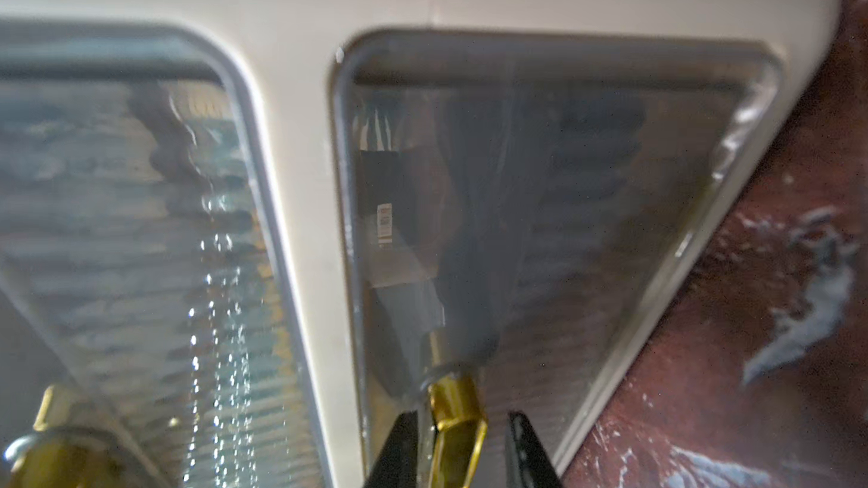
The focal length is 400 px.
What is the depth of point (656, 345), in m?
0.113
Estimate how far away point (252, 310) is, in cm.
7.1
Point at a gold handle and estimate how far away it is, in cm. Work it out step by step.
Position in the image: (454, 447)
Edge pixels: (432, 441), (483, 442)
Size in the image = sqrt((483 - 432)^2 + (442 - 441)^2) = 51 px
True size: about 1.2 cm
Depth = focal length * true size / size in the image = 400 * 1.2 / 51 = 9.4 cm
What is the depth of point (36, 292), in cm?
6.0
